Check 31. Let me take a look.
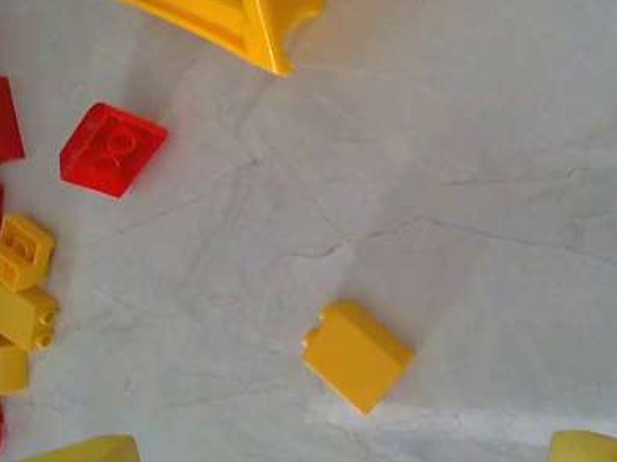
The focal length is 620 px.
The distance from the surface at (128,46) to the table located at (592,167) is nine inches.
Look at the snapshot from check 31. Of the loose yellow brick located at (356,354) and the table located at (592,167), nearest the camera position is the table.
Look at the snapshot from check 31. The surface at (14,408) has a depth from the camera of sixteen inches.
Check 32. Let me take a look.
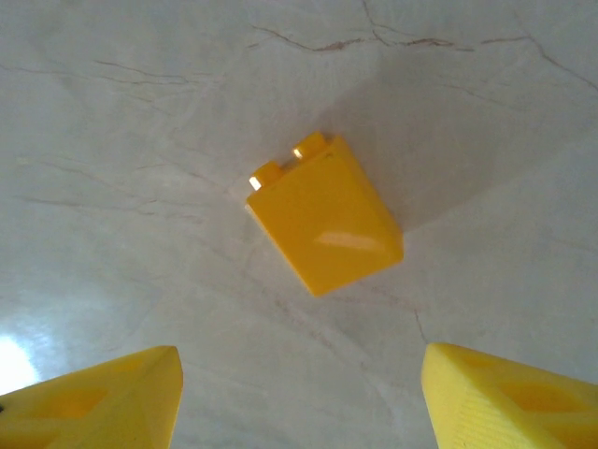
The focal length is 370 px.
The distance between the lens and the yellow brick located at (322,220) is four inches.
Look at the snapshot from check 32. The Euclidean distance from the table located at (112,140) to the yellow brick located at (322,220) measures three inches.
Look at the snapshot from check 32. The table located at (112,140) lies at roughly five inches from the camera.
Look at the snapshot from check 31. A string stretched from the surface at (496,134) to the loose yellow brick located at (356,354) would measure four inches.
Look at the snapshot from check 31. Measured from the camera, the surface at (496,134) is nine inches away.
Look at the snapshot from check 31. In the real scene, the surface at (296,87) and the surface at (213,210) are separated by three inches, point to point.
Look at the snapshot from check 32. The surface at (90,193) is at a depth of five inches.
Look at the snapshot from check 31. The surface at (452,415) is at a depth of ten inches.
